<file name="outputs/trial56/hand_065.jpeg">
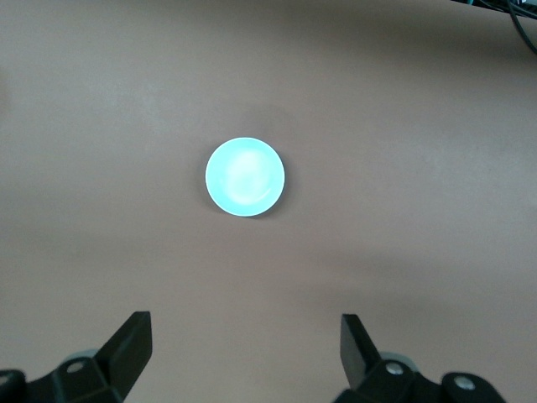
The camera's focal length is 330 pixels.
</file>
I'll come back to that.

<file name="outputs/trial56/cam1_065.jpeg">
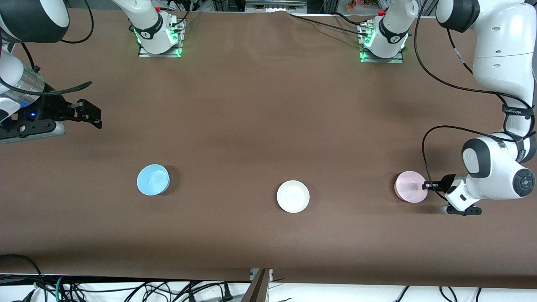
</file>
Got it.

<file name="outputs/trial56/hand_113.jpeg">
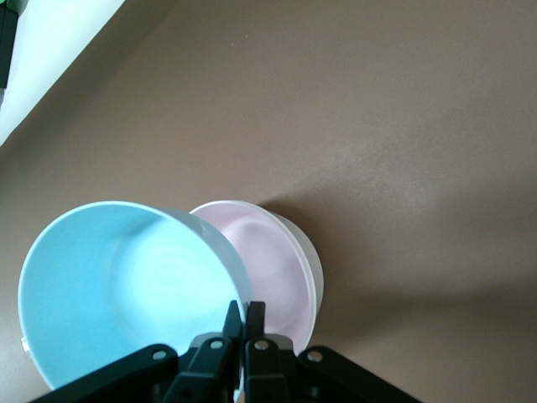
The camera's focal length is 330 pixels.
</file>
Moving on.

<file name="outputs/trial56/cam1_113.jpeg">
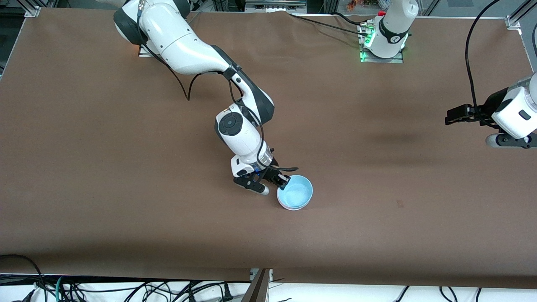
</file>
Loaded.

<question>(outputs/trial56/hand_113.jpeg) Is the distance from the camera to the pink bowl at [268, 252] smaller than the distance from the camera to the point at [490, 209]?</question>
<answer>No.</answer>
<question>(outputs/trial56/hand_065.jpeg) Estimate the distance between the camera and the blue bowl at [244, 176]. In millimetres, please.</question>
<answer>528</answer>
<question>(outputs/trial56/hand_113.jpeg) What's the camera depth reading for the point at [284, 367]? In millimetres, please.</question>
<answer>110</answer>
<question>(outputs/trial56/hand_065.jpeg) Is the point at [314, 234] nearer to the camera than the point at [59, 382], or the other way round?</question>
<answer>point at [59, 382]</answer>
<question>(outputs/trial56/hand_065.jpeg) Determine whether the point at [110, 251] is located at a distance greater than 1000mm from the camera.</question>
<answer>No.</answer>
